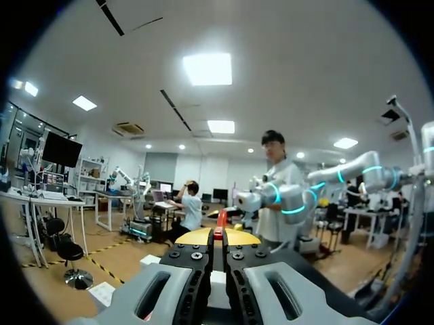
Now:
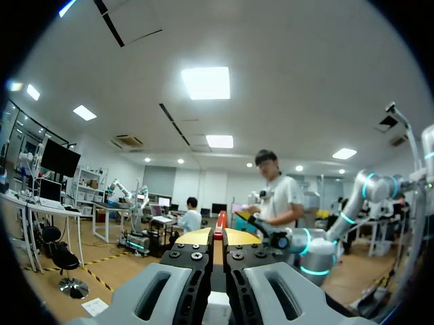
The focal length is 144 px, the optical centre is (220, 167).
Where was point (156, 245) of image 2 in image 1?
[159, 231]
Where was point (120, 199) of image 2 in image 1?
[122, 187]
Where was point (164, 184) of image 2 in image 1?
[165, 170]
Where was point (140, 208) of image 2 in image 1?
[142, 194]
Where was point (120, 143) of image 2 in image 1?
[121, 131]
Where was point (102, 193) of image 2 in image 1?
[104, 182]
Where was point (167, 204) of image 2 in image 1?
[169, 190]
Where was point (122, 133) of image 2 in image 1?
[123, 120]
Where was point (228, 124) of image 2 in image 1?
[229, 110]
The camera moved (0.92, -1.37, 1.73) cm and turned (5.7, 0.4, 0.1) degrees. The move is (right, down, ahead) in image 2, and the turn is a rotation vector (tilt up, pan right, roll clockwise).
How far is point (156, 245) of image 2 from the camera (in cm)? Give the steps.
In image 1: (159, 231)
Lens distortion: too large to triangulate
Depth by eye ≈ 223.1 cm
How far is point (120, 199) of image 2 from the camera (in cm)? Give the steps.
In image 1: (122, 187)
Lens distortion: too large to triangulate
Depth by eye ≈ 434.3 cm
